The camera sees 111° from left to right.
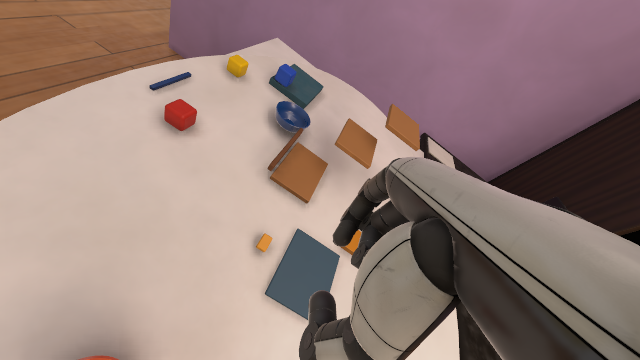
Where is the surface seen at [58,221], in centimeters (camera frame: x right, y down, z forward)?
(-39.4, 6.3, 33.9)

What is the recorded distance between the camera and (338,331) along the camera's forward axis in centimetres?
13.1

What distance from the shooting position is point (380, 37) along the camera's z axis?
133.2cm

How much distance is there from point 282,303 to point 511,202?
17.22 inches

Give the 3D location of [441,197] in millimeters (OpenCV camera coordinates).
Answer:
(55, 8, 101)

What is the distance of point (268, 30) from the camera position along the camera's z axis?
150.2 cm

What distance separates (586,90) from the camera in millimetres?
1192

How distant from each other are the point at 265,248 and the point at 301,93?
2.049 ft

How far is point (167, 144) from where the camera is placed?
49.8 cm

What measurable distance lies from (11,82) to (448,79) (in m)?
2.31

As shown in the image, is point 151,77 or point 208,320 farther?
point 151,77

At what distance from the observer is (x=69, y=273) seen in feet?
1.03

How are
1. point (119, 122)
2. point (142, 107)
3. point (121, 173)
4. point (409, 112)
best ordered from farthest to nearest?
1. point (409, 112)
2. point (142, 107)
3. point (119, 122)
4. point (121, 173)

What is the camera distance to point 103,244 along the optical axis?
0.35 meters

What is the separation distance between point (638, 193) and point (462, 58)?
965 mm

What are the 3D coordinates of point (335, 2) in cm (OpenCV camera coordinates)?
(8.9, -102.3, 129.7)

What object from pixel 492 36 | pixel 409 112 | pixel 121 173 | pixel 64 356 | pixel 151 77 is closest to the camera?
pixel 64 356

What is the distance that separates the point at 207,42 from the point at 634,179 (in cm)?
253.1

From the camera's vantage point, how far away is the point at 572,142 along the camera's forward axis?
4.242 feet

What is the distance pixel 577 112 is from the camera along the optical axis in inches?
49.58

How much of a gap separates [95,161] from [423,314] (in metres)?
0.56

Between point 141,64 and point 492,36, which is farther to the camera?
point 141,64
